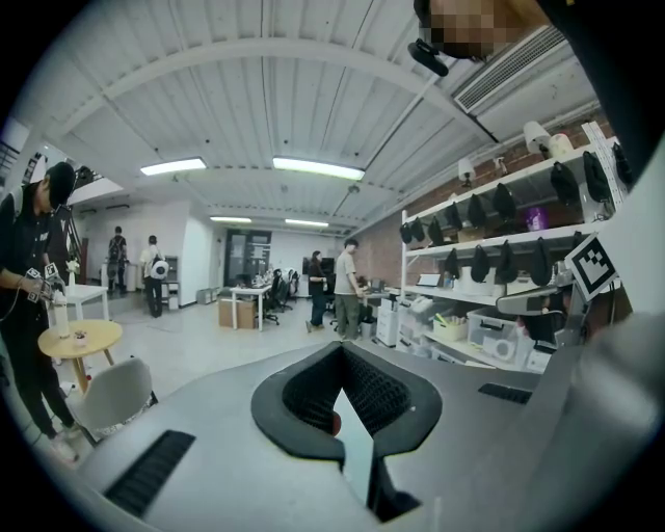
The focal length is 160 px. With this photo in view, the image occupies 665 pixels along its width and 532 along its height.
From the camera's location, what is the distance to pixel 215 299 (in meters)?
4.229

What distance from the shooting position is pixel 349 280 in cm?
237.2

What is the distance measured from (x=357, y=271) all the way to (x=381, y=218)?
1.935 metres

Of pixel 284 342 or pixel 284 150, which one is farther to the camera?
pixel 284 342

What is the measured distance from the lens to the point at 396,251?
10.128 feet

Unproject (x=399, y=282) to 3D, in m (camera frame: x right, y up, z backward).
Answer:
(1.201, -0.330, -2.922)

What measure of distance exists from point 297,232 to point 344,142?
13.007ft

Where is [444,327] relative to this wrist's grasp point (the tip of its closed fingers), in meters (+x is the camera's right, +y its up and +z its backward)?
(0.925, -0.497, -1.062)

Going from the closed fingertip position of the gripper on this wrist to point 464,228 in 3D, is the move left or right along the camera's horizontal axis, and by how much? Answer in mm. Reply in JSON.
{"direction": "right", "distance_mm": 1079}

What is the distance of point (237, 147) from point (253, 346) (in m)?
2.914

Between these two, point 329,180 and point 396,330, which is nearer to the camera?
point 396,330

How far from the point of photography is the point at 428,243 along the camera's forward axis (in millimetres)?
2282

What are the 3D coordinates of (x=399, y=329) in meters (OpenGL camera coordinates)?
(0.777, -0.814, -1.819)

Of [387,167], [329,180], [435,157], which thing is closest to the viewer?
[435,157]

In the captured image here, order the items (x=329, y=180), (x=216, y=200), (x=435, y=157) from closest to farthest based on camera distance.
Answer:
(x=435, y=157) < (x=329, y=180) < (x=216, y=200)

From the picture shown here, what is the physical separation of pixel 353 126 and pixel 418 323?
7.644 feet

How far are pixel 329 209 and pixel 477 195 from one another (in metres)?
3.626

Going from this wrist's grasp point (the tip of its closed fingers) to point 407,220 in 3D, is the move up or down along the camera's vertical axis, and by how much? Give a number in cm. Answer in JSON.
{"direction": "up", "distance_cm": 60.6}

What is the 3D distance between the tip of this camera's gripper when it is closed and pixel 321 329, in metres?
3.084

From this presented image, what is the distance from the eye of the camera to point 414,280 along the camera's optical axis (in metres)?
2.542

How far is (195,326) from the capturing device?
7.141 ft

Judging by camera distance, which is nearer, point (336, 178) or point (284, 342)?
point (284, 342)

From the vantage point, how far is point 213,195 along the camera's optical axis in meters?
3.134

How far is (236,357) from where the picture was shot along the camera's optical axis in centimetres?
159.8

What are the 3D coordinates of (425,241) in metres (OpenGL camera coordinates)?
(1.417, 0.380, -2.333)

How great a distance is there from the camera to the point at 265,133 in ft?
5.190

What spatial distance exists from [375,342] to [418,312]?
1.316 meters
